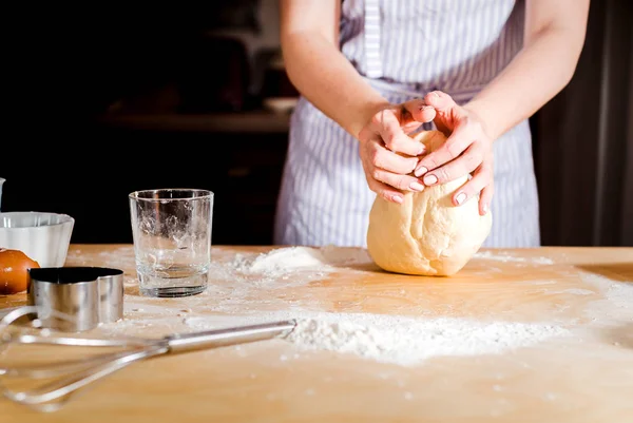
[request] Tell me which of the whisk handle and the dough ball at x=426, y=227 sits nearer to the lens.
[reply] the whisk handle
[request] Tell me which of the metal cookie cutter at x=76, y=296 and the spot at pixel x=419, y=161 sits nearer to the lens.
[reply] the metal cookie cutter at x=76, y=296
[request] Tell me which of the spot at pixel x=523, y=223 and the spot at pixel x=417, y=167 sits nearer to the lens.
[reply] the spot at pixel x=417, y=167
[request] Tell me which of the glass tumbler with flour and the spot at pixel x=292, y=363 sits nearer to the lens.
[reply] the spot at pixel x=292, y=363
